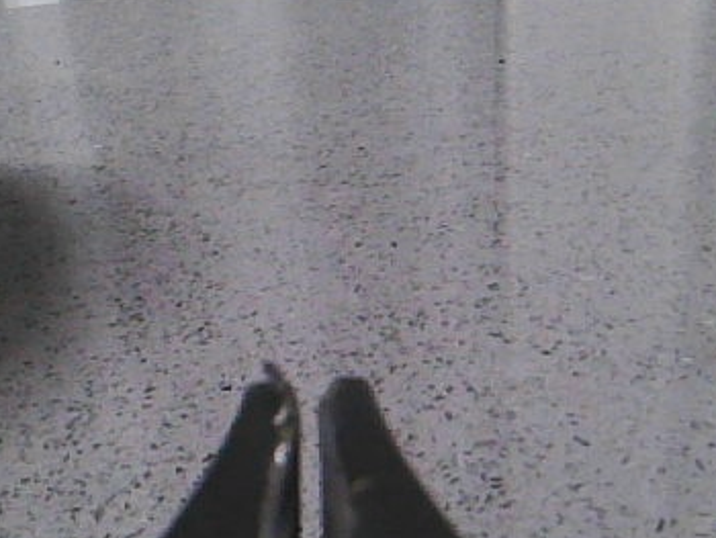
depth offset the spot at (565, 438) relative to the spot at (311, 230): -95 mm
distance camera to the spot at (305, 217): 345 mm
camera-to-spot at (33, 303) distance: 306 mm
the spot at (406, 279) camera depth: 307 mm
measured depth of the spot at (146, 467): 240 mm
